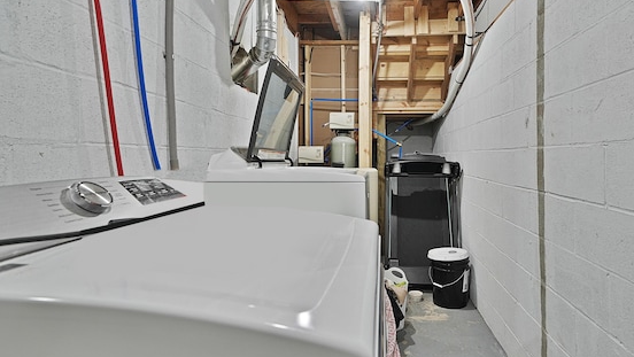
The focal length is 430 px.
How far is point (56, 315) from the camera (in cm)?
70.2
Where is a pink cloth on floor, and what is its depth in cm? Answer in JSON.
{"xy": [391, 344], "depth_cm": 193.6}
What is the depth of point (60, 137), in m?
1.159
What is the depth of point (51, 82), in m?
1.139
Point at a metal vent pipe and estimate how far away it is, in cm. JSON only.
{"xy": [263, 20], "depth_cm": 221.1}
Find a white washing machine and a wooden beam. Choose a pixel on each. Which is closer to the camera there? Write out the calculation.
White washing machine: at (292, 186), depth ≈ 162.8 cm
Wooden beam: at (364, 95), depth ≈ 342.7 cm
Depths: 162.8 < 342.7
Answer: white washing machine
